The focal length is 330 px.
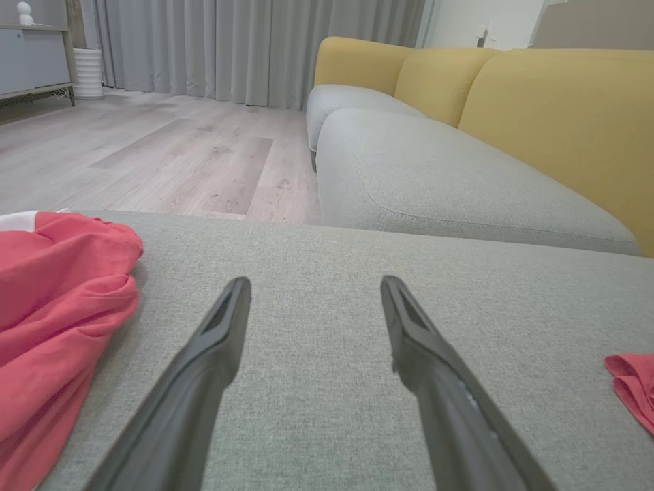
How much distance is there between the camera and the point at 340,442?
157mm

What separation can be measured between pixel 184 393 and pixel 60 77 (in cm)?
293.5

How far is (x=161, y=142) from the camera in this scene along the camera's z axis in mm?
1834

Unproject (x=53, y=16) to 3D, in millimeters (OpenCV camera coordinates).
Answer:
(-1973, -1663, 2286)

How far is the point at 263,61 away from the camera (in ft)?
10.50

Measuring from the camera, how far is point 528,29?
5.313 feet

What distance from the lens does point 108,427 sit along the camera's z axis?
0.15m

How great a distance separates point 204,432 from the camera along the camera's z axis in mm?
66

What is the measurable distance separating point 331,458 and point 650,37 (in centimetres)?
152.9

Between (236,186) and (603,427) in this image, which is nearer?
(603,427)

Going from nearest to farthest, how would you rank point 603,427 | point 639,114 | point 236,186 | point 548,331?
point 603,427
point 548,331
point 639,114
point 236,186

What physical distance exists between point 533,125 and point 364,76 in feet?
5.83

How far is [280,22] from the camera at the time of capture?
3096 mm

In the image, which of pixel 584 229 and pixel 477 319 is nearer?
pixel 477 319

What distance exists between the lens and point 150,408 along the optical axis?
6.0 centimetres

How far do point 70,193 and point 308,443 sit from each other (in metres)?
1.38

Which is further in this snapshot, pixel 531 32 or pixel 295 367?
pixel 531 32

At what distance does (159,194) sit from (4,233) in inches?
45.67

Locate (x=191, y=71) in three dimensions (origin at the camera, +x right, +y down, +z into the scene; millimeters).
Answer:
(-1314, -1683, 3206)

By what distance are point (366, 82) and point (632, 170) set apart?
85.29 inches

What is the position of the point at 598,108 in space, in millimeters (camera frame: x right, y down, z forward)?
(665, -337, 832)

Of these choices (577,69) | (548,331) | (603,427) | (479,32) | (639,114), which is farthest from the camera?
(479,32)

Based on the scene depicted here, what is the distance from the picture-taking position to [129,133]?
1903 millimetres
